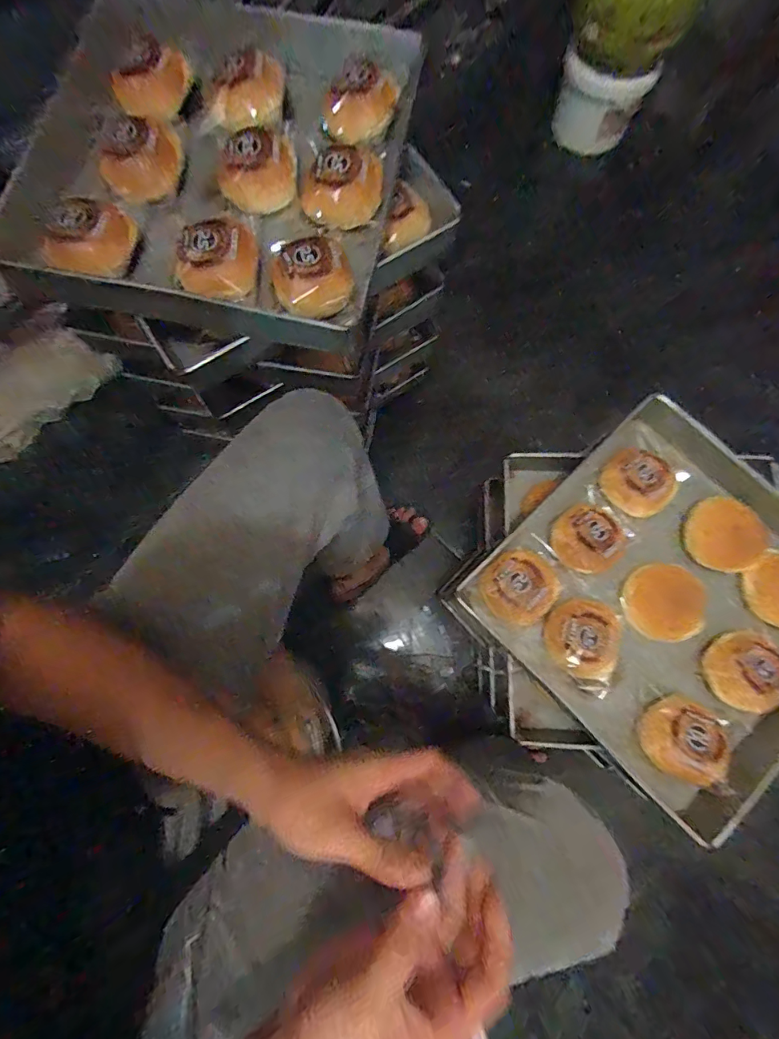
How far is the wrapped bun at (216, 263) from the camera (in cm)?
50.9
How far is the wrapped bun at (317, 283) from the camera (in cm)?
50.4
